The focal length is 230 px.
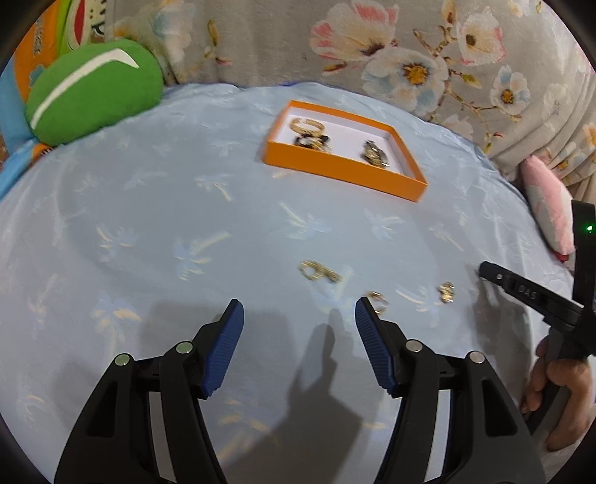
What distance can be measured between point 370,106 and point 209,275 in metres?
0.48

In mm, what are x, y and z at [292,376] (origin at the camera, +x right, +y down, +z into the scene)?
(-3, 76, 113)

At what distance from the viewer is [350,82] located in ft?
1.45

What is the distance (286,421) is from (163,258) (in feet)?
0.44

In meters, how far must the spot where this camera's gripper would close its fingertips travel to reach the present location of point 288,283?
0.03

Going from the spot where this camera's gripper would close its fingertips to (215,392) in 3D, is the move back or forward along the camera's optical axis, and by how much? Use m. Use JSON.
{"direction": "back", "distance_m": 0.032}

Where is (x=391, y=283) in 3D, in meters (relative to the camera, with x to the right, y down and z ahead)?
(0.075, 0.033, 0.173)

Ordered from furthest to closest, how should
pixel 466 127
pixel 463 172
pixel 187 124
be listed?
1. pixel 466 127
2. pixel 463 172
3. pixel 187 124

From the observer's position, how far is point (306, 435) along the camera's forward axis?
0.295ft

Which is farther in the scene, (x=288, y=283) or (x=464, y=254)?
(x=464, y=254)

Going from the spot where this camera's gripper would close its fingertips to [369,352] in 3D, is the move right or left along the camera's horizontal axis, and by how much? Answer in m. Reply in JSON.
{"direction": "right", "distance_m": 0.032}

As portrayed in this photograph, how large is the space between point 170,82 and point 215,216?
503 millimetres

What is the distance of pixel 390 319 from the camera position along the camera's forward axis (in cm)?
15.0

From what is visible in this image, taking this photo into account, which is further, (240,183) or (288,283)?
(240,183)

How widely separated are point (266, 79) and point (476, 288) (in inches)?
22.30

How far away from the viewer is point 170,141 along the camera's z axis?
26.8 cm

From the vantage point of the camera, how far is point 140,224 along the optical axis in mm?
163

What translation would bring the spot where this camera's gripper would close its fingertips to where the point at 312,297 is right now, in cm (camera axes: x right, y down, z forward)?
(1.0, 0.3, 2.1)

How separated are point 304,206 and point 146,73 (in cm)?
49.4

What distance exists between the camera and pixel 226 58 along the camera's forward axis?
1.240ft

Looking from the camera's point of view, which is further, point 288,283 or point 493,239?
point 493,239

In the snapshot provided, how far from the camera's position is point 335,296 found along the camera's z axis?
0.510 feet

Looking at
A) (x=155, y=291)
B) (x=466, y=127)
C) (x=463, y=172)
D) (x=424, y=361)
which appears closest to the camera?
(x=424, y=361)

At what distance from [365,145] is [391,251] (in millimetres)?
229

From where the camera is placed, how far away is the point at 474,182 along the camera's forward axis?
36.5cm

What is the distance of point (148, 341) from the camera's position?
0.11 metres

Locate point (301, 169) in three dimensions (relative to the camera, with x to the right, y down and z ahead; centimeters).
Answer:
(0.4, -8.5, 26.0)
